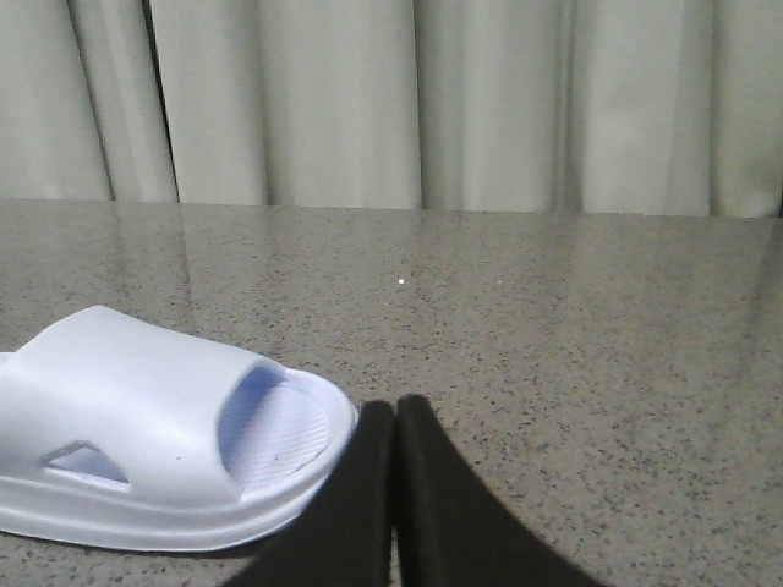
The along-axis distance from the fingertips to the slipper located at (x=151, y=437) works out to 0.081 m.
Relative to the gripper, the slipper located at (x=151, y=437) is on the left.
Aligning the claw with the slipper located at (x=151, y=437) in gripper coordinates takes 0.085 m left and 0.054 m down.
